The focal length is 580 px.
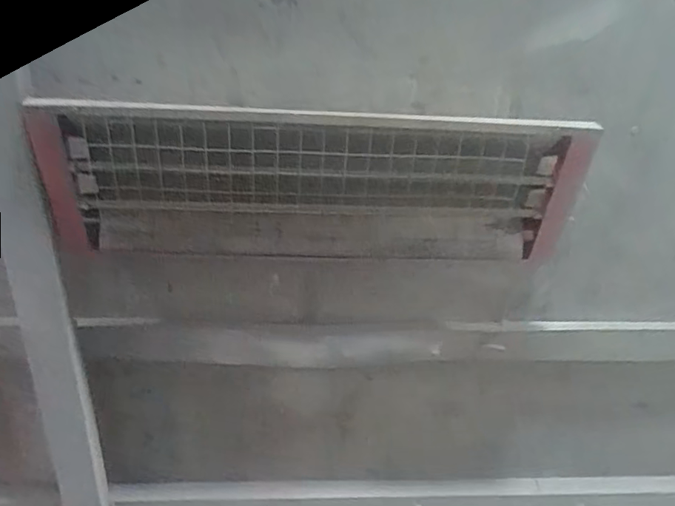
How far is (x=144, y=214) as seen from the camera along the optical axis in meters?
0.691

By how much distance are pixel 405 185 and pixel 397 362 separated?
298mm

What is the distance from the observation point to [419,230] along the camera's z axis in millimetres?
737

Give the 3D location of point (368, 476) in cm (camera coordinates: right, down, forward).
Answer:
(5.5, 38.7, 100.2)

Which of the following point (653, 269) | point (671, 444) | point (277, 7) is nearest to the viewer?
point (277, 7)

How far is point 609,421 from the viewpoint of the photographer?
1.001m

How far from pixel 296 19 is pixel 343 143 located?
153mm

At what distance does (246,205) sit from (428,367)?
1.282 feet

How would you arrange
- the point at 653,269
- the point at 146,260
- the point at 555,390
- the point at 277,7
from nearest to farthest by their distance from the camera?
the point at 277,7, the point at 146,260, the point at 653,269, the point at 555,390

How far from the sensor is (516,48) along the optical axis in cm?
74.3

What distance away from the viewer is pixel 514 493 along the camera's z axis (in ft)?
3.426

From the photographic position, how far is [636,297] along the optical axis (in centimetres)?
88.4

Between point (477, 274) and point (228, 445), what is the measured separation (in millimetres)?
484

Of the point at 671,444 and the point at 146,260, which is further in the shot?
the point at 671,444

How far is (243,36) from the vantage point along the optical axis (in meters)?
0.689

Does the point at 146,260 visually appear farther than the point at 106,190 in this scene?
Yes

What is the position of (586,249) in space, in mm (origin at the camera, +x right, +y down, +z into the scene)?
(369, -5, 857)

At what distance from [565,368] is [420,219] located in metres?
0.393

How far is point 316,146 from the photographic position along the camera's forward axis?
0.631 metres

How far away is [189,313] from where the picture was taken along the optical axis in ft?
2.658

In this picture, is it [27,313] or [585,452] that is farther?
[585,452]

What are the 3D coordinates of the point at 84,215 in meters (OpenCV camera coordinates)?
(-0.306, -0.045, 0.698)

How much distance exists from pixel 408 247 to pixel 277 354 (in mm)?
250
